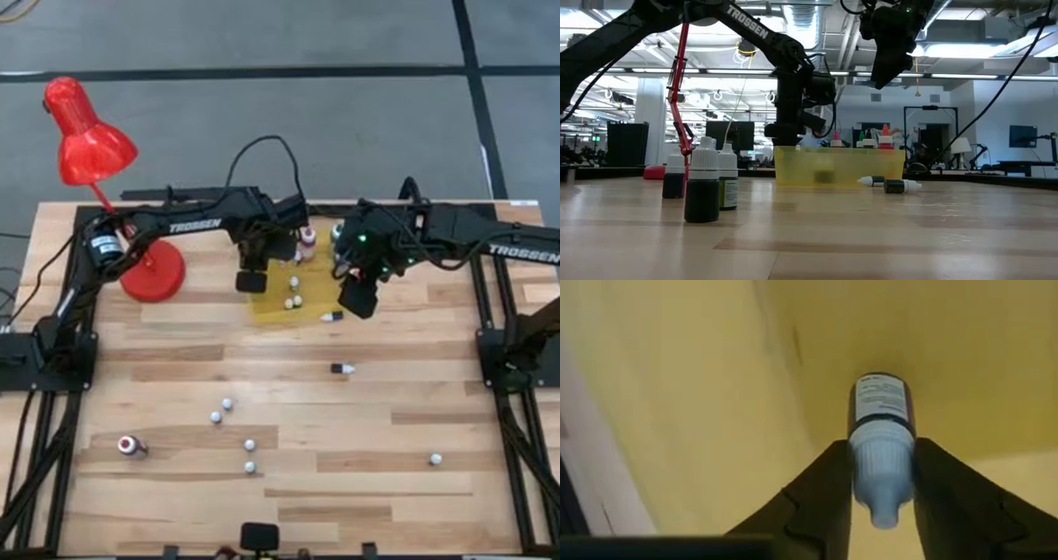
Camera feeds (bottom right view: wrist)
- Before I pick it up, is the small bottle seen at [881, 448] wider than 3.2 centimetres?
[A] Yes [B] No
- B
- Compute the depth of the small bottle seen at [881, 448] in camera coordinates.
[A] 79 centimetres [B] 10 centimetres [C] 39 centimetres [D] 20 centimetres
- B
